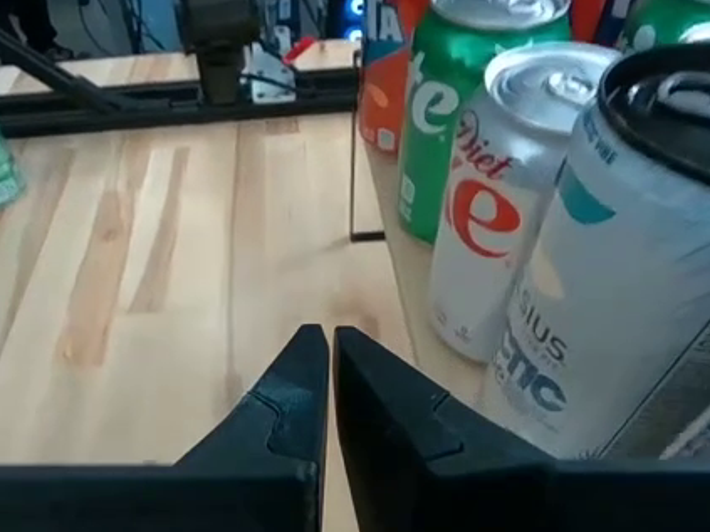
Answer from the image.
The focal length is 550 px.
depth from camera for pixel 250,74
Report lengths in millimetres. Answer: 633 millimetres
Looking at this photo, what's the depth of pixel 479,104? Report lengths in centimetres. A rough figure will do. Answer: 18 centimetres
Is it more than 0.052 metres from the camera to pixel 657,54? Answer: Yes
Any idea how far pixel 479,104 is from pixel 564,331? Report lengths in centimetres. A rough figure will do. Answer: 8 centimetres
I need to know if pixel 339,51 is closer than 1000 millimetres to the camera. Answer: Yes
